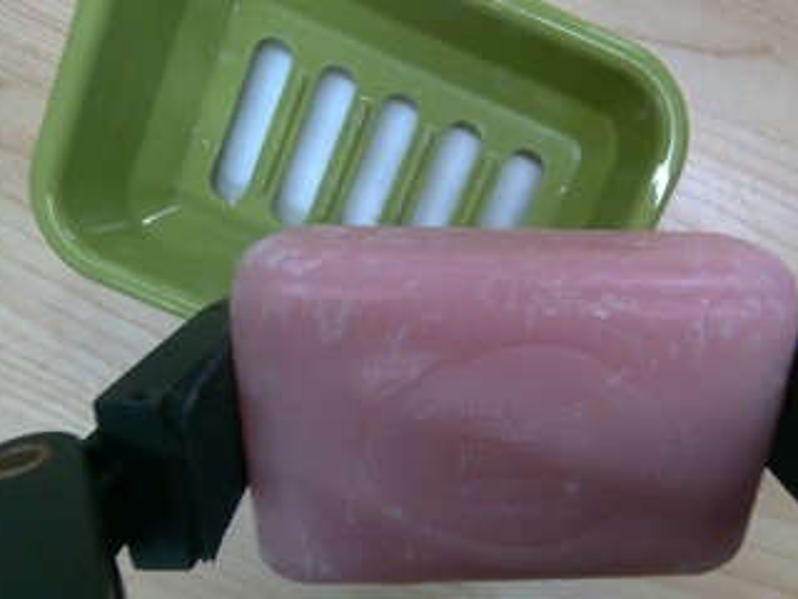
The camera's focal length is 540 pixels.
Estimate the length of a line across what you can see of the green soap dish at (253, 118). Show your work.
Real size ≈ 13.5 cm
Opposite edges: (36, 157), (684, 157)
Size in the image = 684 - 36 = 648 px
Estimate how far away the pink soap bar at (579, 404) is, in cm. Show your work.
Real size ≈ 7.0 cm
Opposite edges: (243, 404), (779, 404)
Size in the image = 779 - 243 = 536 px
Depth = focal length * real size / size in the image = 540 * 7.0 / 536 = 7.1 cm
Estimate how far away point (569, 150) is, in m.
0.136
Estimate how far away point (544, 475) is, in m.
0.070
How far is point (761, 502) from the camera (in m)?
0.164
